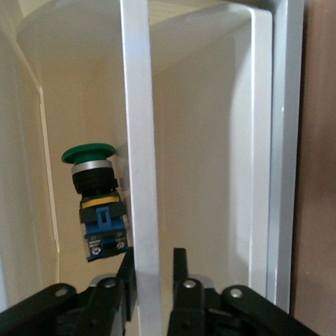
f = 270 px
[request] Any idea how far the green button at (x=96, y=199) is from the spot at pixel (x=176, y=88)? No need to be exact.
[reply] 13 cm
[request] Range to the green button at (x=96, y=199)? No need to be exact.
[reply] 18 cm
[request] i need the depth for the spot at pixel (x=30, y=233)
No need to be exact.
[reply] 17 cm
